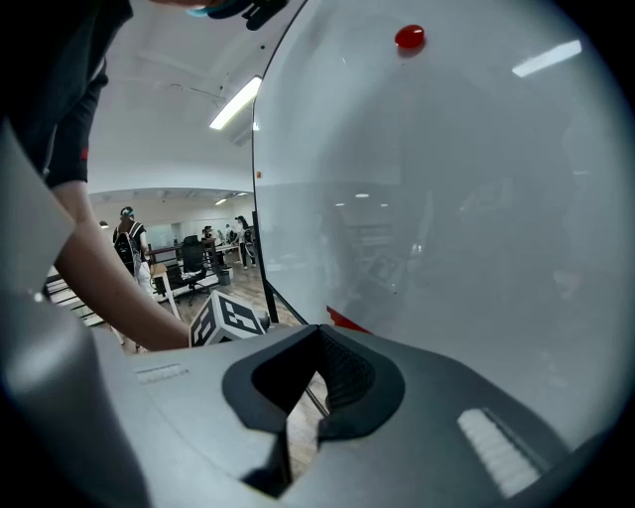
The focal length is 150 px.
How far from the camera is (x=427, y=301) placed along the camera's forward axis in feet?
0.351

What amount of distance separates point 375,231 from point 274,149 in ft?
1.203

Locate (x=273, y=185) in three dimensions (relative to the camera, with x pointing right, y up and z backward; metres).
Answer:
(-0.128, 0.178, -0.383)

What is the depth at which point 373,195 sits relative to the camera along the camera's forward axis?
0.451ft

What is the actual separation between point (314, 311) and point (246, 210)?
186.34 inches

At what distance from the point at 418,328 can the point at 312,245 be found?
0.191m

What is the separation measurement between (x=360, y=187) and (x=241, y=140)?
4.283m

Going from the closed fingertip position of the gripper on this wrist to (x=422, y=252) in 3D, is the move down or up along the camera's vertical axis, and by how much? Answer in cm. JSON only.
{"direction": "up", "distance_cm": 5.1}

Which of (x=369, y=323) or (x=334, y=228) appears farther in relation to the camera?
(x=334, y=228)

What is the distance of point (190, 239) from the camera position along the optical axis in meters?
2.372

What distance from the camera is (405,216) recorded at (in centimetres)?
11.5

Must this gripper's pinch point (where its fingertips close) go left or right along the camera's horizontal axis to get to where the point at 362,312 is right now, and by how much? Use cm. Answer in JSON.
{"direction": "right", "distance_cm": 5.9}

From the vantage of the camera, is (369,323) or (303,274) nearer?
(369,323)

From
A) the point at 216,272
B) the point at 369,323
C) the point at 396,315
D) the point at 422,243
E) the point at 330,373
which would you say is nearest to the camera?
the point at 330,373

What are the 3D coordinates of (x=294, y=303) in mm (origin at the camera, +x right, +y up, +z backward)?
(-69, -141, -385)

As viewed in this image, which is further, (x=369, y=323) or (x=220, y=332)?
(x=369, y=323)

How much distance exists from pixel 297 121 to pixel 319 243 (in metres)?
0.236

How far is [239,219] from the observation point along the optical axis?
3708mm

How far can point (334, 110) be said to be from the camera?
0.495 ft

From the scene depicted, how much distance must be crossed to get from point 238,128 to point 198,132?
0.884 meters

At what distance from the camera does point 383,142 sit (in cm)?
11.4

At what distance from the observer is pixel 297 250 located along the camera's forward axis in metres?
0.312

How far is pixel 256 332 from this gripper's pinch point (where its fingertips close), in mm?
81

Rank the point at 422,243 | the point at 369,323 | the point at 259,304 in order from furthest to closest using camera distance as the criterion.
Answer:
the point at 259,304
the point at 369,323
the point at 422,243

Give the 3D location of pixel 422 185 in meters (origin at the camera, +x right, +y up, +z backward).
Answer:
(0.078, 0.050, -0.097)

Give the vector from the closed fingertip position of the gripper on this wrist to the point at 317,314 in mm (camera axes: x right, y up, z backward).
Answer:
(3, -70, -169)

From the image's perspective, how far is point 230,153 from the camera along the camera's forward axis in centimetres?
296.2
